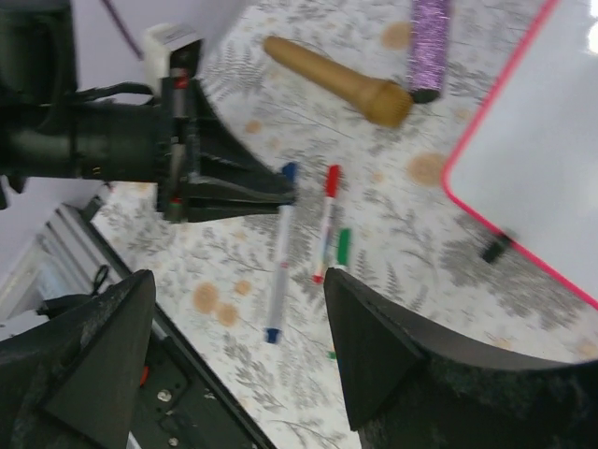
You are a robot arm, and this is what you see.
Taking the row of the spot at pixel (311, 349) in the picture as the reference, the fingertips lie above it.
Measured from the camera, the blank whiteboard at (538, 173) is 12.8 inches away.
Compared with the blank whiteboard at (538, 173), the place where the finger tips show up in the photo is lower.
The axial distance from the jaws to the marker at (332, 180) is 10.5 inches.
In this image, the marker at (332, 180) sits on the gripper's right.
